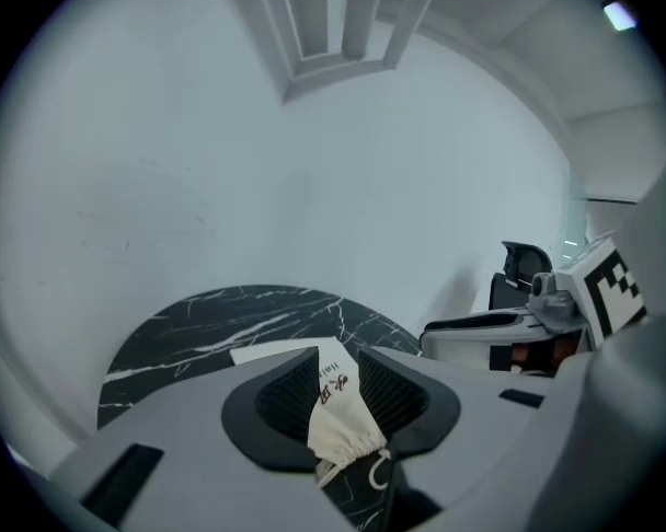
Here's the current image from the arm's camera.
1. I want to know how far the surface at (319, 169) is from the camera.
29.7 inches.
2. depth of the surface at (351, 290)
34.6 inches.
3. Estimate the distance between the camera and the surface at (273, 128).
25.8 inches.
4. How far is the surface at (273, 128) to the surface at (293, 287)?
31.0 inches.
